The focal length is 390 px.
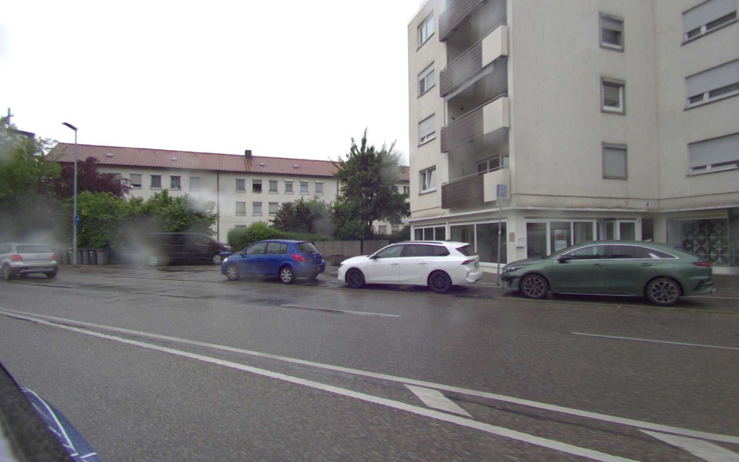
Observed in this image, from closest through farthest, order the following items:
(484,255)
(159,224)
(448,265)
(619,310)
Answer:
1. (619,310)
2. (448,265)
3. (484,255)
4. (159,224)

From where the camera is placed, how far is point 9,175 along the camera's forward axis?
24.2 metres

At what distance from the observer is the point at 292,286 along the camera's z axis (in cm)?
1300

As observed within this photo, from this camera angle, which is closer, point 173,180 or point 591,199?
point 591,199

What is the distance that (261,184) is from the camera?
45630mm

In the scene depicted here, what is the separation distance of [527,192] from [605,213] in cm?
415

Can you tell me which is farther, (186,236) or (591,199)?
(186,236)

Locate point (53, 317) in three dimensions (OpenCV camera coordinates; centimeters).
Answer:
(-617, 163, 745)

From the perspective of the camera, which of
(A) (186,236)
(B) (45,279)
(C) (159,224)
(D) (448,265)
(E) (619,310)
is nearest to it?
(E) (619,310)

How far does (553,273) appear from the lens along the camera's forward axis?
9.60 metres

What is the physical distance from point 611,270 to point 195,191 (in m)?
42.4

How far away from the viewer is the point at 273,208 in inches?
1816

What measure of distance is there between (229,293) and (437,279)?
6.12m

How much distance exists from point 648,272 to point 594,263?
1.04m

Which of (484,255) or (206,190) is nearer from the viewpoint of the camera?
(484,255)

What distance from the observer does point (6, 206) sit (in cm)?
2720

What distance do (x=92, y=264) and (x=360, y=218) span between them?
1766cm

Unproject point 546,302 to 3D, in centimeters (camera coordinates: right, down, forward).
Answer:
(428, 168, 944)

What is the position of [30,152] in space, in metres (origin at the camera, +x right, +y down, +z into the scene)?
(-22.11, -4.96, 24.82)

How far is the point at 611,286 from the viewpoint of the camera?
9.13 meters

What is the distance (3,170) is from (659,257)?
3158 cm

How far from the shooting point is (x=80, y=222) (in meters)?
23.3

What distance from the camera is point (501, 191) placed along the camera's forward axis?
1513 centimetres
